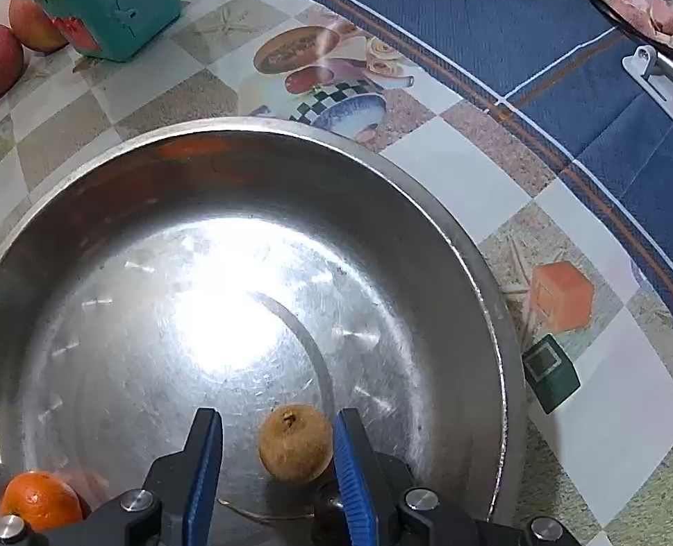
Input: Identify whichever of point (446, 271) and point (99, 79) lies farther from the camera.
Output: Point (99, 79)
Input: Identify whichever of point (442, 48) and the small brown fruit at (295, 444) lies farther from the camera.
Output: Point (442, 48)
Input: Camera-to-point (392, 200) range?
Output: Approx. 14.8 cm
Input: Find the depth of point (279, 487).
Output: Approx. 14.0 cm
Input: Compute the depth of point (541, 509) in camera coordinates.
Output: Approx. 12.7 cm
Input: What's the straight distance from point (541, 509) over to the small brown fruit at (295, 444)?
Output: Approx. 9.7 cm
